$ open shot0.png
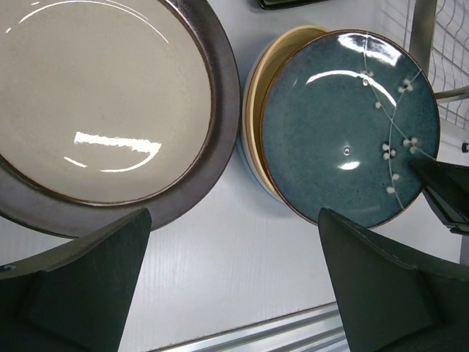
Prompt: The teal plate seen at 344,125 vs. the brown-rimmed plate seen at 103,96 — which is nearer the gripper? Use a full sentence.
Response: The jaws are nearer to one of the teal plate seen at 344,125 and the brown-rimmed plate seen at 103,96, namely the brown-rimmed plate.

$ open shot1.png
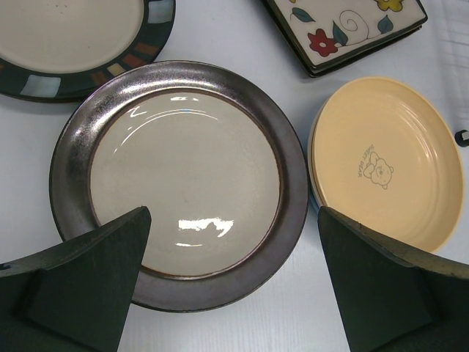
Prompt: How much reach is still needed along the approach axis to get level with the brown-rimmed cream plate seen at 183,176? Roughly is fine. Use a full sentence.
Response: The axial distance from the jaws to the brown-rimmed cream plate seen at 183,176 is 0.09 metres.

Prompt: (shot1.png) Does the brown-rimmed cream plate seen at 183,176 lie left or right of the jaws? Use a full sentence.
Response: The brown-rimmed cream plate seen at 183,176 is positioned to the gripper's left.

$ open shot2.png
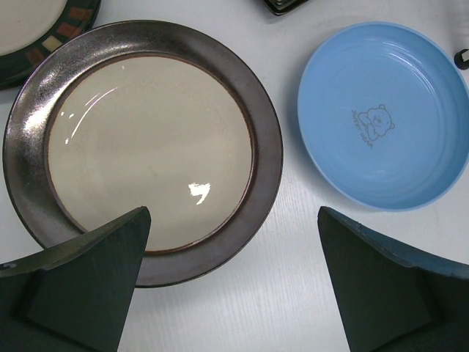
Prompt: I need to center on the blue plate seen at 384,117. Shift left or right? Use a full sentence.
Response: Relative to my fingers, the blue plate seen at 384,117 is on my right.

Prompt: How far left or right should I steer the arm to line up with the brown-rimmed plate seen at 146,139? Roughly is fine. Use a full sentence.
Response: With respect to the gripper tips, the lateral displacement of the brown-rimmed plate seen at 146,139 is 0.08 metres left.

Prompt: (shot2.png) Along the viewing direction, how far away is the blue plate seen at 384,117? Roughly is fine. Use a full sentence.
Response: Along the camera's viewing axis, the blue plate seen at 384,117 is 0.32 metres out.

